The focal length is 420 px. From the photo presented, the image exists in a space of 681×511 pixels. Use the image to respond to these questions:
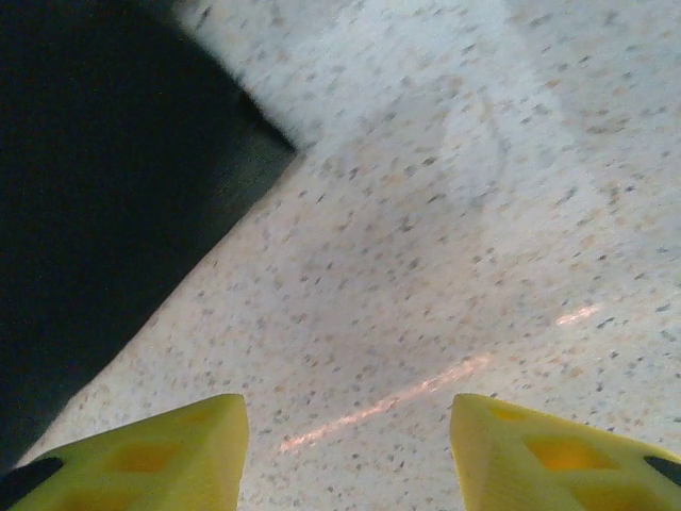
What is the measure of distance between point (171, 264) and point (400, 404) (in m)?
0.10

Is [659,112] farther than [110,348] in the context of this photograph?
No

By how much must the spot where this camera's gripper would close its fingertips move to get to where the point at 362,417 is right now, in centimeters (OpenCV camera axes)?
(0.6, 2.7, 6.9)

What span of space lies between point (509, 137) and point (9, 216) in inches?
7.04

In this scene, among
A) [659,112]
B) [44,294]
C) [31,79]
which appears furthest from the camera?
[44,294]

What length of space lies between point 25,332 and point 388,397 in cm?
15.0

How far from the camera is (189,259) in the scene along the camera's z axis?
151 mm

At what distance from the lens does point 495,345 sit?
14.6cm

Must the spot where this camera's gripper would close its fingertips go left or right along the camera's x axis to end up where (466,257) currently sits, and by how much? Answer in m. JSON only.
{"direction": "right", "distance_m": 0.040}

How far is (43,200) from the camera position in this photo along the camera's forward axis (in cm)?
15.1

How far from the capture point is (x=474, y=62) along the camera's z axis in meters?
0.12

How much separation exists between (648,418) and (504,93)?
124mm

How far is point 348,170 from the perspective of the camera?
0.442 feet

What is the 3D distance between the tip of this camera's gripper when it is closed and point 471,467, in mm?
28

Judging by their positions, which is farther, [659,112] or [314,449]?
[314,449]

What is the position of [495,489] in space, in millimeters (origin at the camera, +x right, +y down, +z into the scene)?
(25, 38, 68)

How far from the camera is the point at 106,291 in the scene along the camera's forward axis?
15.9 cm

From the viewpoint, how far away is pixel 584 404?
0.485 ft

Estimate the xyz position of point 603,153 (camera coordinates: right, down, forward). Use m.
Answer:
(0.078, -0.032, 0.123)

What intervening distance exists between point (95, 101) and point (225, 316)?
86 millimetres

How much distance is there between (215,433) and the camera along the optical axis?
73 millimetres

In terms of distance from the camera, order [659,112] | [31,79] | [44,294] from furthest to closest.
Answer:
[44,294] > [31,79] > [659,112]

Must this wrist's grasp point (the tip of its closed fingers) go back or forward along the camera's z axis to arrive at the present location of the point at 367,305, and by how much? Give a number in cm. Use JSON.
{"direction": "forward", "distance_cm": 5.5}

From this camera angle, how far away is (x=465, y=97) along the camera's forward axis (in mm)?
124

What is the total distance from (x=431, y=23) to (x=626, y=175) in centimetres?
7.3

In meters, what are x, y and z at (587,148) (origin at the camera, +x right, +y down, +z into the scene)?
(0.073, -0.033, 0.123)

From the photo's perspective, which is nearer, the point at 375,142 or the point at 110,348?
the point at 375,142
